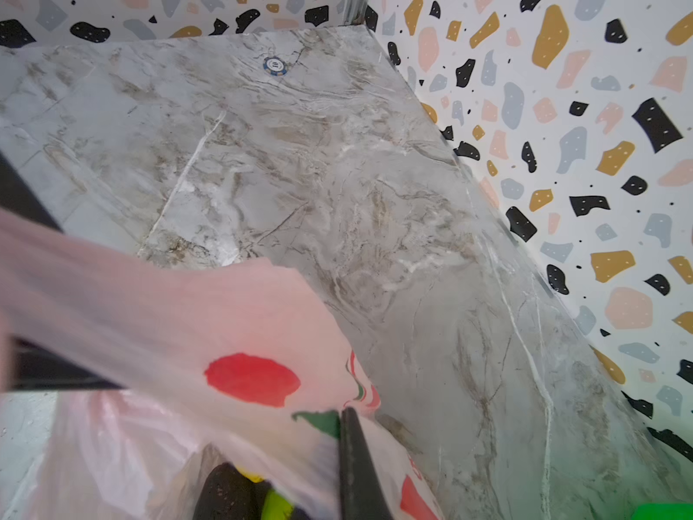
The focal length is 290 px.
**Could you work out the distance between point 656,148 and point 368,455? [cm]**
46.5 centimeters.

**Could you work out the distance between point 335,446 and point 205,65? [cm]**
53.2 centimeters.

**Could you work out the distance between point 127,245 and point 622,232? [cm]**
60.6 centimeters.

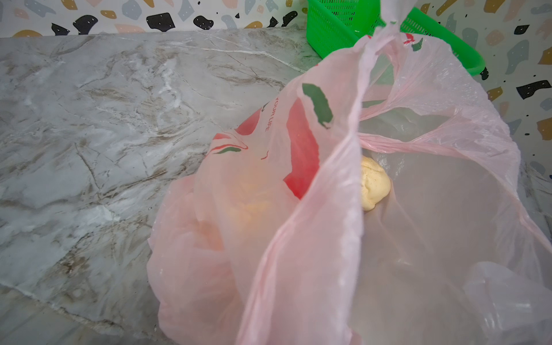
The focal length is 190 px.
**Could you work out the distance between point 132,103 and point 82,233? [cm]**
21.2 centimeters.

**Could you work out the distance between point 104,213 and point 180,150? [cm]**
12.1 centimeters.

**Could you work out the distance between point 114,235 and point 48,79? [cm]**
31.5 centimeters.

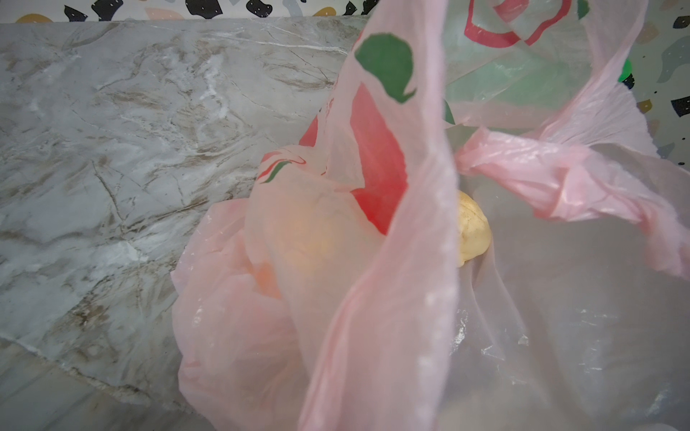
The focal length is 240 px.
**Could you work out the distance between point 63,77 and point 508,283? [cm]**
60.0 centimeters.

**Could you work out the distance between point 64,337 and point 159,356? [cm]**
7.8 centimeters.

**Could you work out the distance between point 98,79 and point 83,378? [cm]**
35.6 centimeters.

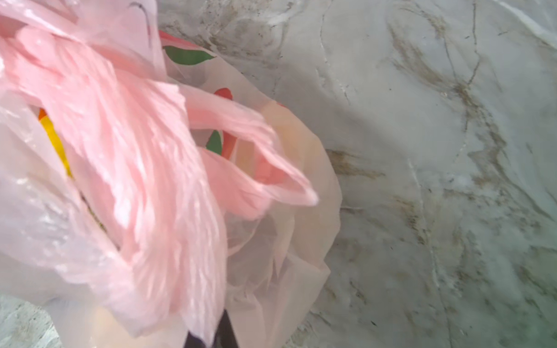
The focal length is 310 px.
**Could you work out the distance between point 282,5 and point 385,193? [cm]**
20.4 centimeters.

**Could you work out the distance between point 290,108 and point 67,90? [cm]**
21.7 centimeters.

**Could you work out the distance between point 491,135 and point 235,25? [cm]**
23.9 centimeters.

